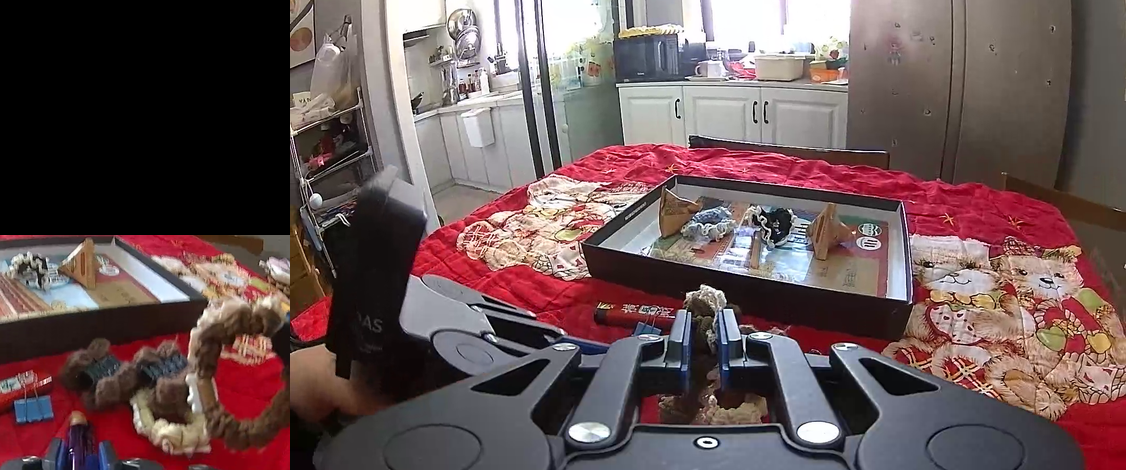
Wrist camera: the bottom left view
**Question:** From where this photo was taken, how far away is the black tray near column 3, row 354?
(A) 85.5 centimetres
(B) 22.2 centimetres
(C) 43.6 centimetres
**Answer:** (B) 22.2 centimetres

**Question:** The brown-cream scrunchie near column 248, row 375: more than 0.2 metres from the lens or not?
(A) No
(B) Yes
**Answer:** (B) Yes

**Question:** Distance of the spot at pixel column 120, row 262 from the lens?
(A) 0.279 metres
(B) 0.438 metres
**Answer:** (B) 0.438 metres

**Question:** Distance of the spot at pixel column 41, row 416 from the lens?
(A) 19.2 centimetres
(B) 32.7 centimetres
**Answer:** (A) 19.2 centimetres

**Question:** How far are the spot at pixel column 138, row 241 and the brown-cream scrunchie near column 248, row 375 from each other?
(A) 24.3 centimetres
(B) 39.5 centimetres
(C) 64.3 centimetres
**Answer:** (B) 39.5 centimetres

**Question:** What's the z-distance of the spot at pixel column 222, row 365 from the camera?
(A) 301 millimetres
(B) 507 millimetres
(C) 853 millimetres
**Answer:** (A) 301 millimetres

